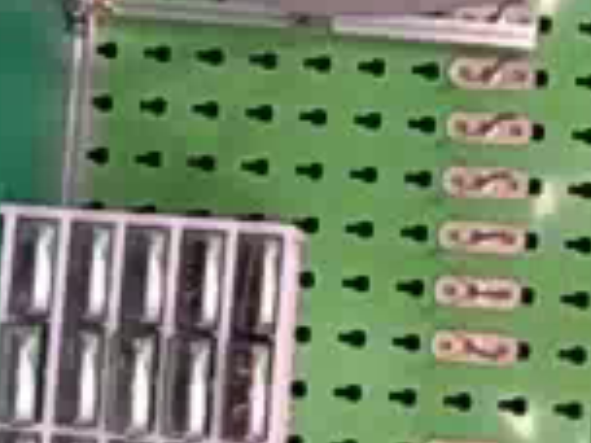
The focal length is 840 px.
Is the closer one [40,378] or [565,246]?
[40,378]

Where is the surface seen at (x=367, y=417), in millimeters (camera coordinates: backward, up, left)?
(-762, -179, -66)

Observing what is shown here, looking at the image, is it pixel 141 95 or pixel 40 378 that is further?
pixel 141 95

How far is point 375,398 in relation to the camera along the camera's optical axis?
76.2cm

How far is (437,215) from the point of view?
768 mm

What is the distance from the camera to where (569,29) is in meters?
0.774

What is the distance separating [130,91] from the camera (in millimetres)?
788

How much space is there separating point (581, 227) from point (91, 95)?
46.7 centimetres

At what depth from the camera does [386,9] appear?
23.1 cm

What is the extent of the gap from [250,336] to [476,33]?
345 mm

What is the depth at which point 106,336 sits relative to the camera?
0.622 m

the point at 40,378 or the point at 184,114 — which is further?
the point at 184,114

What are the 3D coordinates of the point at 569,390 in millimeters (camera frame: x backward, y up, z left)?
(-755, -153, -248)

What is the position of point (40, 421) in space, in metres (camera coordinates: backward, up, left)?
(-0.623, -0.149, 0.189)

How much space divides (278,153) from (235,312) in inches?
7.94

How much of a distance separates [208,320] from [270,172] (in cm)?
20.3

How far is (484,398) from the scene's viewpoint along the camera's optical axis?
2.485ft

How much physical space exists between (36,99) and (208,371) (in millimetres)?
273

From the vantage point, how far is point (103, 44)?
794 millimetres

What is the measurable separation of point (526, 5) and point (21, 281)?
1.656 feet

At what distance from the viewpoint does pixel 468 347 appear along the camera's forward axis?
0.760 metres
